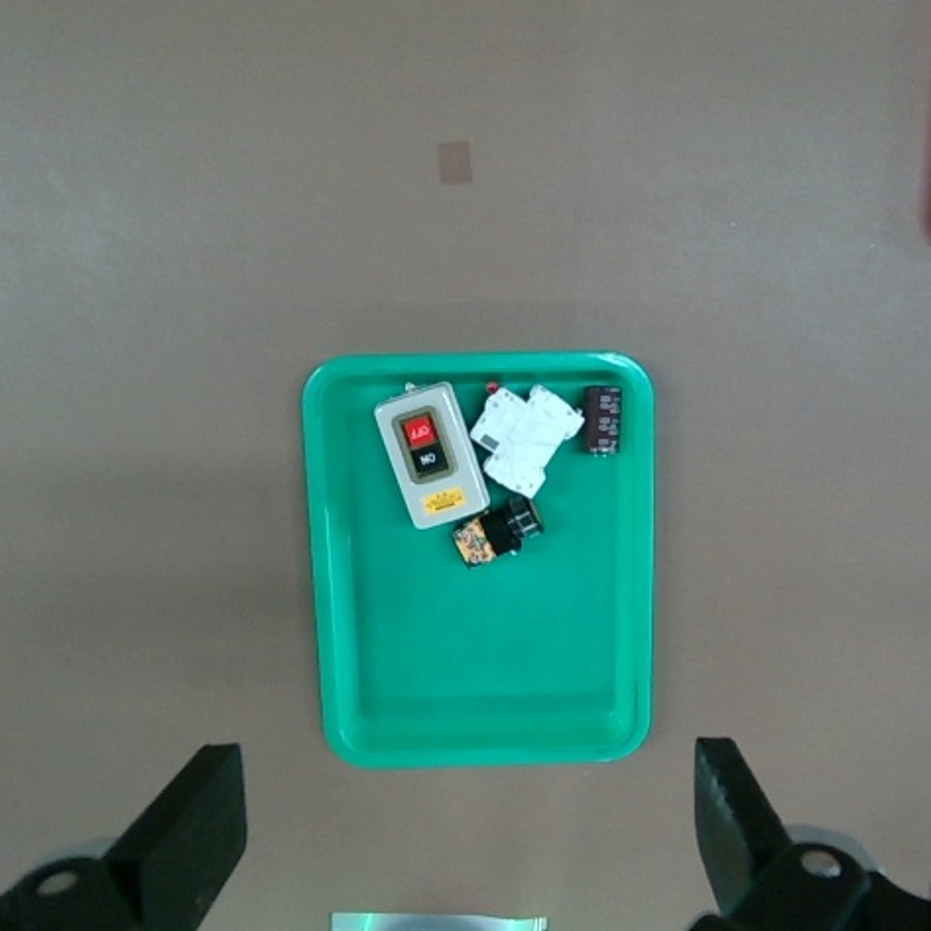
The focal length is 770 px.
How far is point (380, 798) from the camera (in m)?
0.654
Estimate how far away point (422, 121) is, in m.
0.561
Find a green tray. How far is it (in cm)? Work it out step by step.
Position in the image: (477, 656)
Edge pixels: (477, 352), (485, 764)
Span in the image = sqrt((485 - 477)^2 + (764 - 352)^2) = 412 px
Actual span ≈ 33.1 cm
Distance from the camera = focal length * actual span / span in the image = 770 * 33.1 / 412 = 61.9 cm
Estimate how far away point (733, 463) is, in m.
0.613
